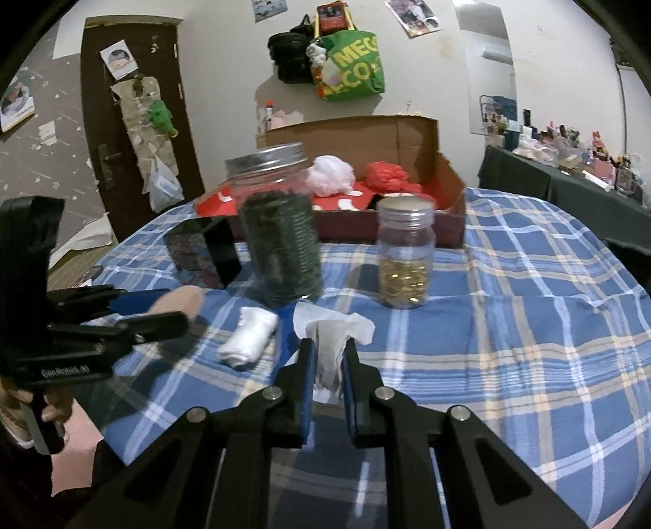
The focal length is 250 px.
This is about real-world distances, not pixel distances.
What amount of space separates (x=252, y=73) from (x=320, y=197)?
4.275ft

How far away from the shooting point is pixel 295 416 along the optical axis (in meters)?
0.071

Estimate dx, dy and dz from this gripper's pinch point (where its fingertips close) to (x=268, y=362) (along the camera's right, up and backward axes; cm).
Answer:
(-4.1, -1.9, -3.5)

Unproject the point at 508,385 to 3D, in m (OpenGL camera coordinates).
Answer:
(0.113, -0.064, -0.115)

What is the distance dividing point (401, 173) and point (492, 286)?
28.5 centimetres

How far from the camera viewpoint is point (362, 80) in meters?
0.861

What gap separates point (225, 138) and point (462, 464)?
1.758m

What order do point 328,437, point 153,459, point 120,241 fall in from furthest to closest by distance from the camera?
point 120,241
point 328,437
point 153,459

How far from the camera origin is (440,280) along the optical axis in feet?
0.682

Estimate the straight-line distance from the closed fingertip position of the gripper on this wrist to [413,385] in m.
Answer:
0.058

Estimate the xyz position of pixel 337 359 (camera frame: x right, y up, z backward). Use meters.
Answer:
(0.005, -0.037, -0.116)

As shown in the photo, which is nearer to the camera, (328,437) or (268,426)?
(268,426)

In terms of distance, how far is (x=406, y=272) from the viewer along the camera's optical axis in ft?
0.576

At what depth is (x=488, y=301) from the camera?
17.3 centimetres

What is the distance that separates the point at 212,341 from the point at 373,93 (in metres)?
1.257

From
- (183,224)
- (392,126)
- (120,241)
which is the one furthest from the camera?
(120,241)

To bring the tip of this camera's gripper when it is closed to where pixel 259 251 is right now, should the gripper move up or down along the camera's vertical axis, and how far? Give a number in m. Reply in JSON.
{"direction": "up", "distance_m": 0.059}

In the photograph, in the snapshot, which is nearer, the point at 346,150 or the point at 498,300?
the point at 498,300

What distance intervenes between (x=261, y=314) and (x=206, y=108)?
173.2cm

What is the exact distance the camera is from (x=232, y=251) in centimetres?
25.0

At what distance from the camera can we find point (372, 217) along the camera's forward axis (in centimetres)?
24.9

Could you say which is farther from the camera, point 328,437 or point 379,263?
point 379,263

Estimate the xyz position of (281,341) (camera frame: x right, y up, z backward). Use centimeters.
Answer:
(-3.0, -4.0, -16.3)

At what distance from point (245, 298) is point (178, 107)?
1.763m

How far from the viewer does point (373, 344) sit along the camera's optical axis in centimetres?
16.6

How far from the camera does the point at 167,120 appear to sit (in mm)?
1008

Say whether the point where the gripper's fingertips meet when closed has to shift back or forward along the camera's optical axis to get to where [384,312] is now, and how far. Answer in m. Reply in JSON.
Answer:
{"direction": "forward", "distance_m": 0.059}
